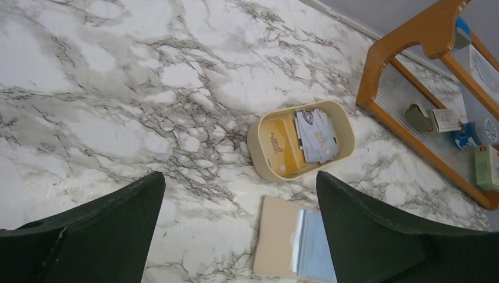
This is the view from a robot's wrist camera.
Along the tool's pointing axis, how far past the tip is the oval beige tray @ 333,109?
25.3 centimeters.

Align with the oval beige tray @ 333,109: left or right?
Right.

